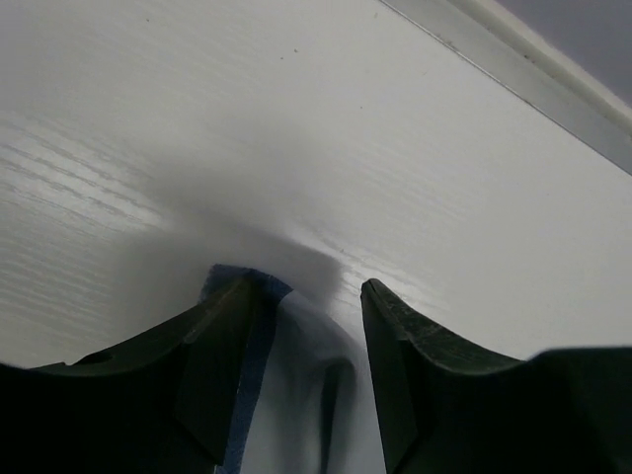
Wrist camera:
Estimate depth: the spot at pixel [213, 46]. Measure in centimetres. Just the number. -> 13.8
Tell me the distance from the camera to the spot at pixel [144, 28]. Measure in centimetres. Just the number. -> 13.1
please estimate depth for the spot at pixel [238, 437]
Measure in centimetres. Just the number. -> 15.2
